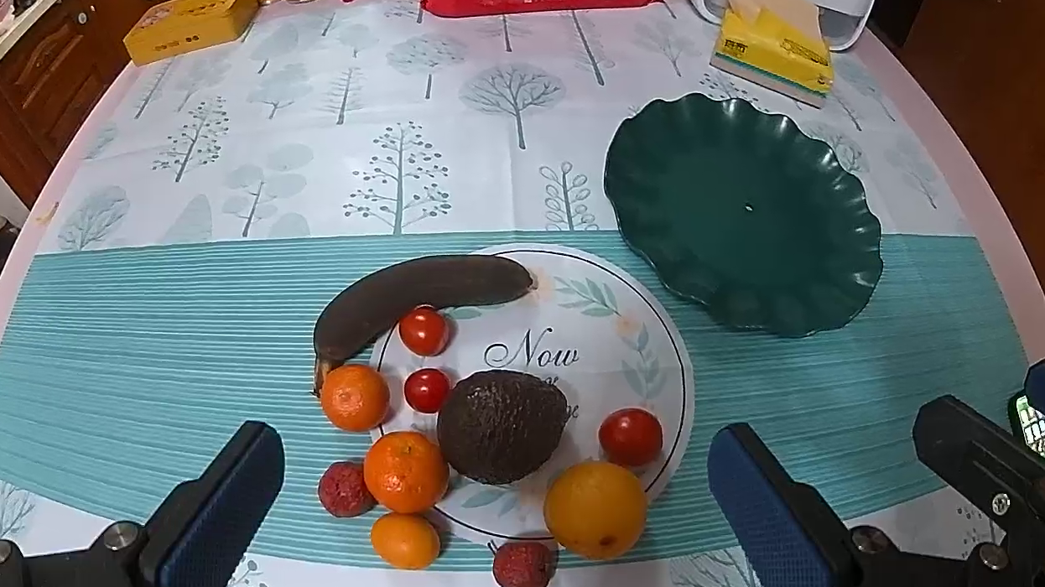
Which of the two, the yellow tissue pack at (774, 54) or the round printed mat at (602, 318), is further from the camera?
The yellow tissue pack.

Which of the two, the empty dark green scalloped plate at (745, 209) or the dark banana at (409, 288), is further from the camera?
The empty dark green scalloped plate.

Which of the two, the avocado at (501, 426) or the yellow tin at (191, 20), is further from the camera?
The yellow tin.

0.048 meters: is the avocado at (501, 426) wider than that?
Yes.

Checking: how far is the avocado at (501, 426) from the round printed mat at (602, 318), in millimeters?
122 millimeters.

